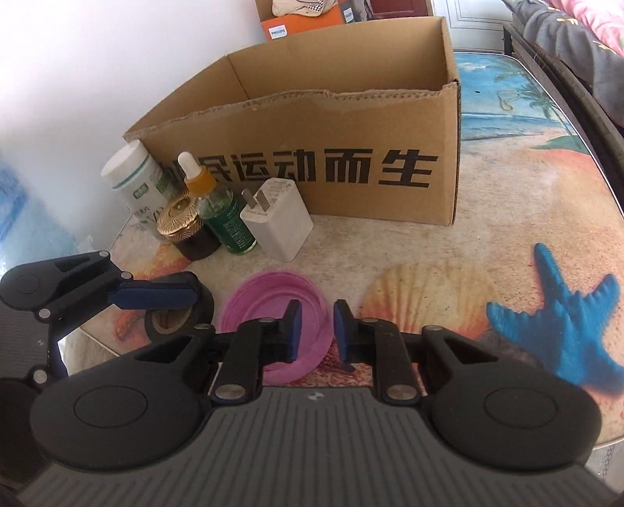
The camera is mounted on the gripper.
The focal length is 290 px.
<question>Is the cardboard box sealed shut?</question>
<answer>No, the box is open at the top.</answer>
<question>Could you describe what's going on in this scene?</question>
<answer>A black gripper reaches over a table covered in a seaside print, with a round pink item just beyond its fingers. Behind that are a white plug-in charger, a green dropper bottle and a few other small containers in front of an open cardboard box. Some bedding is partly visible at the upper right.</answer>
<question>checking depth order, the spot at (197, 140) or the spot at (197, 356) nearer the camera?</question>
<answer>The spot at (197, 356).</answer>
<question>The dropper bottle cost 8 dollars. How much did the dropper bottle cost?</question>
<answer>The dropper bottle cost 8 dollars.</answer>
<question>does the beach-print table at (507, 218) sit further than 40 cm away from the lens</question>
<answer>Nope.</answer>
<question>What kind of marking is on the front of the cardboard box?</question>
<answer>It has large black Chinese characters printed across it.</answer>
